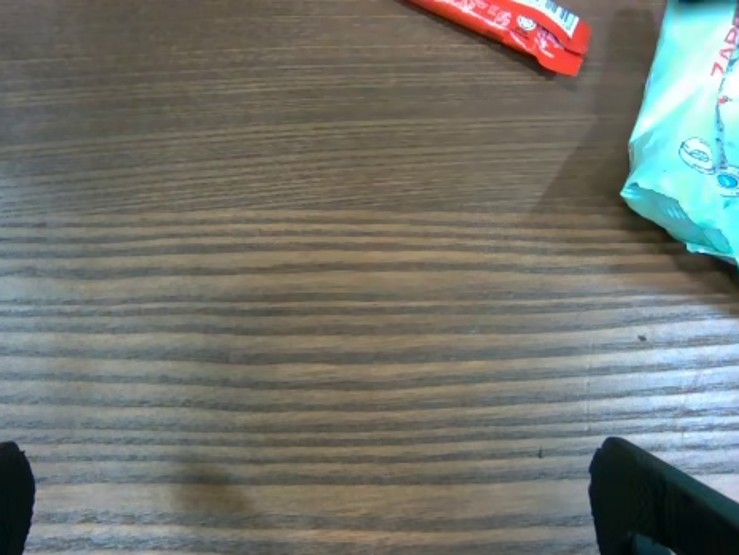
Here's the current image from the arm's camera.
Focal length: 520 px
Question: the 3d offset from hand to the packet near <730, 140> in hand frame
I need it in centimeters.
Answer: 14.2 to the right / 4.0 up / 11.2 forward

